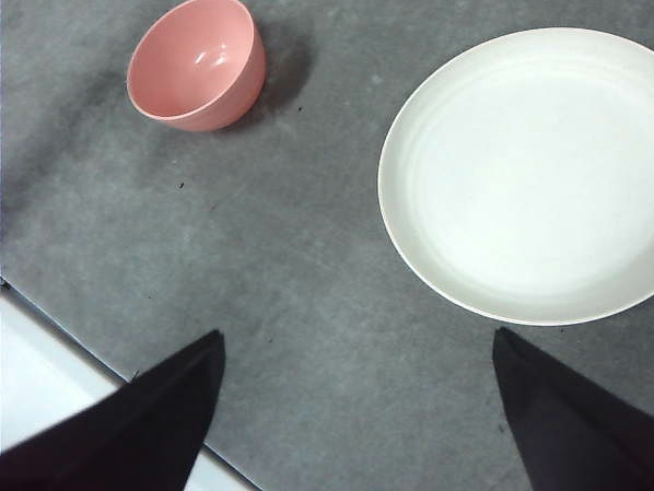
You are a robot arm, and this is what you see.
* **approach-axis distance from the fingertips to the white plate near [540, 178] (metres):** 0.210
* **the bowl near [195, 76] from gripper fingertips (metres):** 0.395
* **the white plate near [540, 178] lateral displacement from the fingertips (metres; positive means right):** 0.119
